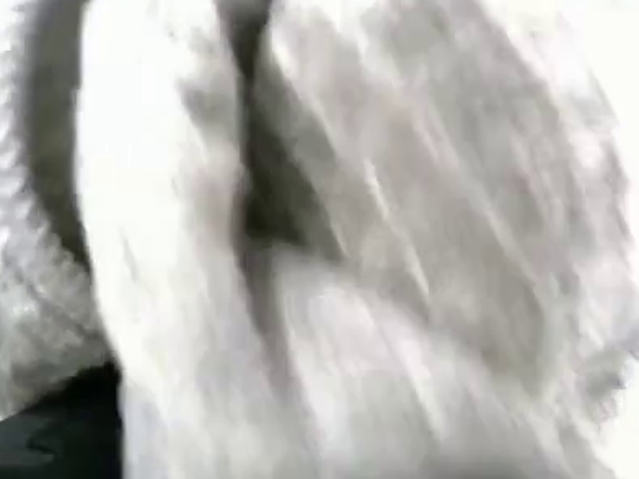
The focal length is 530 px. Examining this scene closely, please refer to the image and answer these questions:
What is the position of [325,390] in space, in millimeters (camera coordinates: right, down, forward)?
(1, 17, 59)

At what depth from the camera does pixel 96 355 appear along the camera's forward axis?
0.234ft

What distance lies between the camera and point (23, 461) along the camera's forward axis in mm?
55

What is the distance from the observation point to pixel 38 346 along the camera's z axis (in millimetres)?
72

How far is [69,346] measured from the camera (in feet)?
0.234

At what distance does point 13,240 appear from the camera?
0.071m

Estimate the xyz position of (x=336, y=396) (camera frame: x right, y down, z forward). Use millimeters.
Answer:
(2, 18, 59)

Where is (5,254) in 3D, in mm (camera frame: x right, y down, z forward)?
(-42, 2, 71)

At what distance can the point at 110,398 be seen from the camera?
0.071 metres

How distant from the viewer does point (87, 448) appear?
6.3cm

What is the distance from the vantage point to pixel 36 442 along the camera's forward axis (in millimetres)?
60

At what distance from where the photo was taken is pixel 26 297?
7.1 centimetres
